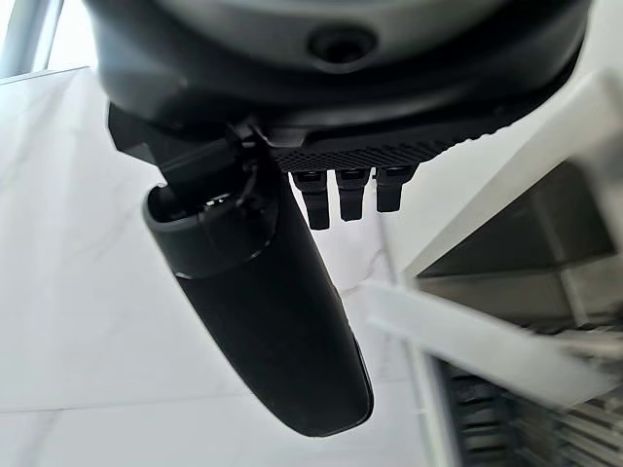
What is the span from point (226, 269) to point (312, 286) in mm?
22

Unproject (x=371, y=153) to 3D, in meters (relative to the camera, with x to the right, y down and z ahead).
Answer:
(0.014, -0.021, 0.068)

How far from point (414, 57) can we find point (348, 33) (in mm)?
11

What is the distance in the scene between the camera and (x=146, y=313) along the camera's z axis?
22.76 inches

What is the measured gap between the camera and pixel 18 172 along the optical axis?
0.685 metres

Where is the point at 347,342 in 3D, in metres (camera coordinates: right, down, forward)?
(0.010, 0.028, 0.083)

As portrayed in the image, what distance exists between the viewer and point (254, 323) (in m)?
0.071

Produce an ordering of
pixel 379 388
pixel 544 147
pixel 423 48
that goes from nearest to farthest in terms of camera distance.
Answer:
1. pixel 423 48
2. pixel 544 147
3. pixel 379 388

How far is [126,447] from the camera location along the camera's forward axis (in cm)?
52.7

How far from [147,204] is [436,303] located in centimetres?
19.1

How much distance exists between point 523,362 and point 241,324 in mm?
185

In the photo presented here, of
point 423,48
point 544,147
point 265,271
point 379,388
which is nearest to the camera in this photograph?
point 423,48

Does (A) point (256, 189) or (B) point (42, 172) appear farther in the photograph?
(B) point (42, 172)

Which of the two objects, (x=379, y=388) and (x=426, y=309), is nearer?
(x=426, y=309)

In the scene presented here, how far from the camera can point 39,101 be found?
0.741 meters

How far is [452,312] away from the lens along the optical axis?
19.3 cm

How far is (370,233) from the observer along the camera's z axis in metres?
0.592

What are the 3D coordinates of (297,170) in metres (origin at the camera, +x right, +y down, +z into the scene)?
(-0.004, -0.019, 0.078)

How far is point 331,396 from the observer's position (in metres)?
0.087

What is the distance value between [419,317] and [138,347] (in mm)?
561

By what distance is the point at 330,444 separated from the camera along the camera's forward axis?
0.509 m

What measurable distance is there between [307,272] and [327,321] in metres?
0.015

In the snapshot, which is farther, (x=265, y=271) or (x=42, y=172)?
(x=42, y=172)
